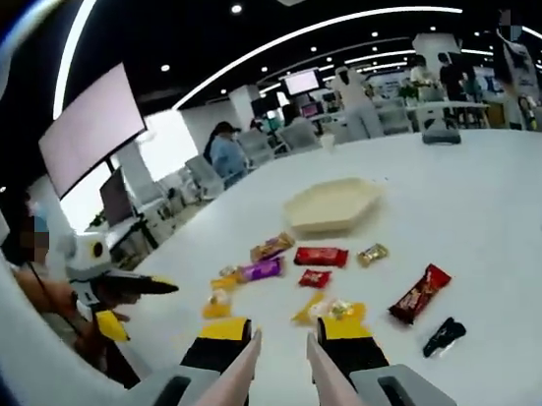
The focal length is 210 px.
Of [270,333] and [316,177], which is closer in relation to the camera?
[270,333]

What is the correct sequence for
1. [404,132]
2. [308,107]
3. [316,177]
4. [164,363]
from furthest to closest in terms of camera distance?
1. [308,107]
2. [404,132]
3. [316,177]
4. [164,363]

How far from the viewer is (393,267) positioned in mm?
230

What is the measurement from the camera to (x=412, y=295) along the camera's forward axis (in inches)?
6.65

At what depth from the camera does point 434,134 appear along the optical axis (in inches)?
22.63

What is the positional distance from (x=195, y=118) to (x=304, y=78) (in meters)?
4.035

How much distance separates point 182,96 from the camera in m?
4.651

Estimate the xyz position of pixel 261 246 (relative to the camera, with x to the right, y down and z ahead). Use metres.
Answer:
(-0.018, 0.078, 0.370)

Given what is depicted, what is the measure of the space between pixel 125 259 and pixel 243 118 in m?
5.083

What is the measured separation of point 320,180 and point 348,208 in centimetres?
24.8

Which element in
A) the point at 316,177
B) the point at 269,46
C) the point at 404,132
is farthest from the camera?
the point at 269,46

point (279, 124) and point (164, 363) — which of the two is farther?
point (279, 124)

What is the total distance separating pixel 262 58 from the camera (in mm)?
4443

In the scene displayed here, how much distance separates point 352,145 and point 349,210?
0.666m

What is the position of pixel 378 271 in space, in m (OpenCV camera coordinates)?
(0.141, 0.089, 0.237)

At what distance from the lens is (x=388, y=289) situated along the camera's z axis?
20.5 centimetres

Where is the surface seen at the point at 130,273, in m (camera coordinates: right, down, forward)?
(-0.243, 0.113, 0.281)

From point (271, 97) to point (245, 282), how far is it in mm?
3962

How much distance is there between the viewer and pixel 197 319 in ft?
0.914

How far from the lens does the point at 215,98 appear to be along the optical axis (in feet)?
19.887

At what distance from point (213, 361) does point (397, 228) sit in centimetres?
33.1

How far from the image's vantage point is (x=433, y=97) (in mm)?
2371

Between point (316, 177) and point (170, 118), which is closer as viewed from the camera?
point (316, 177)
